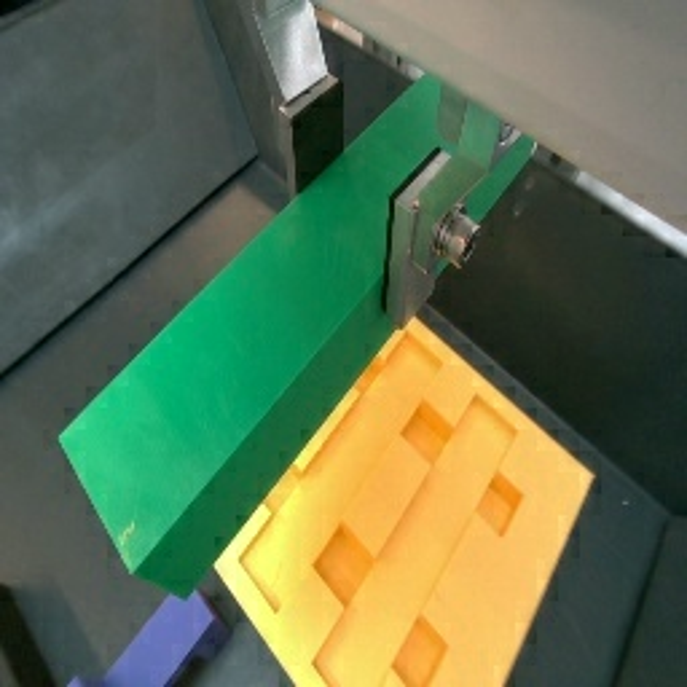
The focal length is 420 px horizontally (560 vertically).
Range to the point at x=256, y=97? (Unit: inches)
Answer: 19.8 in.
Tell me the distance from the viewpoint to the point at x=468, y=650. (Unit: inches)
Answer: 10.7 in.
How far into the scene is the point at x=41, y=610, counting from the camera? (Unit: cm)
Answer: 32.8 cm.
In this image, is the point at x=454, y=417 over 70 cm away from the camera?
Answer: Nope.
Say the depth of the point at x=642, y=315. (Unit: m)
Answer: 0.305 m.
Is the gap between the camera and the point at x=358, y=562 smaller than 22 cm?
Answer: Nope.
